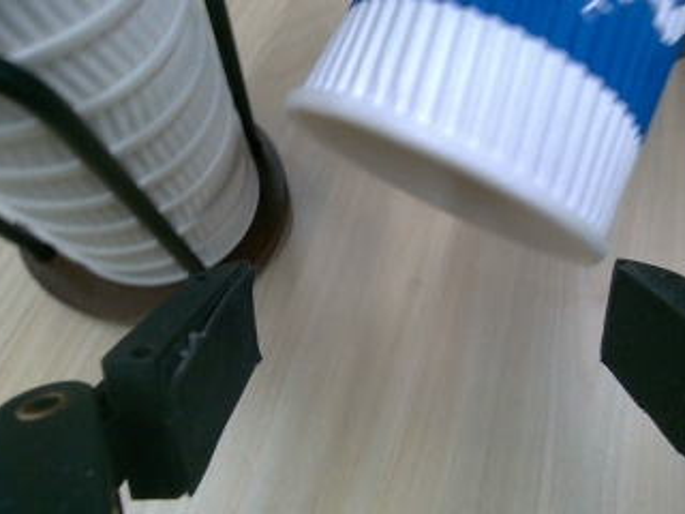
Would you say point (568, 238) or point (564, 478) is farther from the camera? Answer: Point (564, 478).
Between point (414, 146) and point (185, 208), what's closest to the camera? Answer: Point (414, 146).
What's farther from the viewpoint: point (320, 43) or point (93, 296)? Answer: Point (320, 43).
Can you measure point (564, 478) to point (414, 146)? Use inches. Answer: 6.2 inches.
